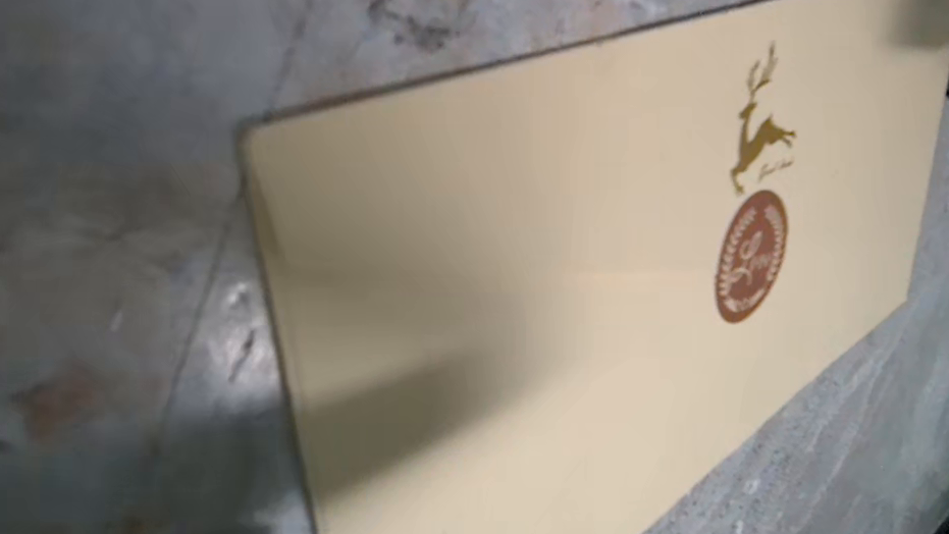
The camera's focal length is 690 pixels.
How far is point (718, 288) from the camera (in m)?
0.159
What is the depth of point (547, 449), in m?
0.133
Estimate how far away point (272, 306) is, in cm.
8.8
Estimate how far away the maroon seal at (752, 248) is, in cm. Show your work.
Actual size ≈ 3.1 cm
Opposite edges: (734, 322), (767, 191)
Size in pixels = √((767 − 734)² + (322 − 191)²) = 135 px
Distance from the camera = focal length × actual size ÷ size in pixels = 690 × 3.1 ÷ 135 = 15.8 cm
